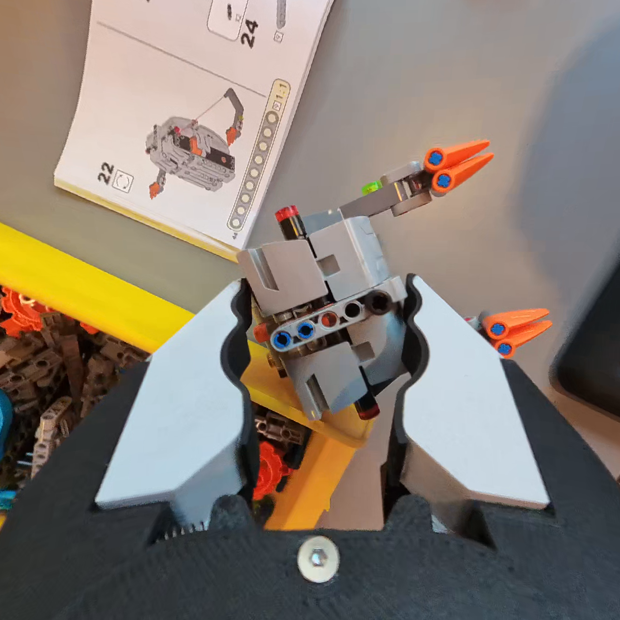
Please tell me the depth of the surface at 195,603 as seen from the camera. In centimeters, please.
Looks like 4.7cm.
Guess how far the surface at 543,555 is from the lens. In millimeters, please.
It's roughly 51mm from the lens.
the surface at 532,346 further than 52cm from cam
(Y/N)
N
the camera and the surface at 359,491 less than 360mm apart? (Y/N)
Y
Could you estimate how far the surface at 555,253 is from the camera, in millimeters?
Estimated at 216mm.
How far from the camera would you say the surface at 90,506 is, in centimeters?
Its depth is about 6.3cm.
